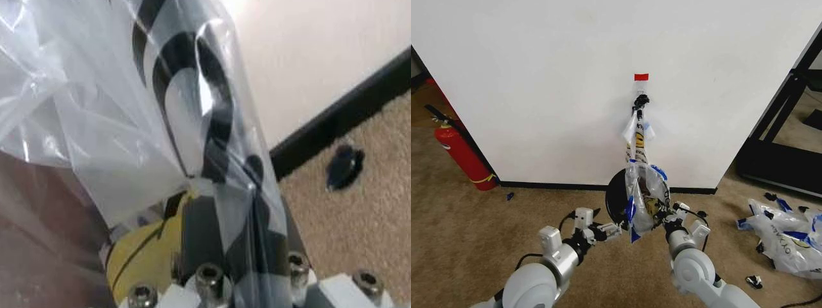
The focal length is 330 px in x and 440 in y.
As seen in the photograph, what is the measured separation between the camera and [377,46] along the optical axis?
0.435 m

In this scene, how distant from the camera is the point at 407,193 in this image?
40.7 cm

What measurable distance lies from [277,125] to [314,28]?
0.359 ft

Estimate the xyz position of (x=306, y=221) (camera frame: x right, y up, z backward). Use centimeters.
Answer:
(14.1, -7.1, -46.8)

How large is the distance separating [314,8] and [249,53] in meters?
0.081

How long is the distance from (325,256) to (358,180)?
8.9 centimetres

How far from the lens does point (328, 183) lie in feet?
1.548

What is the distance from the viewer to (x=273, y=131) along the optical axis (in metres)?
0.480

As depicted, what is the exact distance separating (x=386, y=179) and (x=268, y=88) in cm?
17.4

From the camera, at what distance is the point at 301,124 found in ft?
1.573

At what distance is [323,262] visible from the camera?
0.428 m

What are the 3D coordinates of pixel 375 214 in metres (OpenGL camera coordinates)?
(0.212, -0.057, -0.418)

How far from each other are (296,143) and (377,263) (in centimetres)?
16.3

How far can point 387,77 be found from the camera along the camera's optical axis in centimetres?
45.2

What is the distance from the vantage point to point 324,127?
48.0 centimetres

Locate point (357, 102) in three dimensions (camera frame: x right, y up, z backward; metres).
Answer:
(0.208, 0.053, -0.466)

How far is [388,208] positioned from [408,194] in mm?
24

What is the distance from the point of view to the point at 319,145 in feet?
1.620
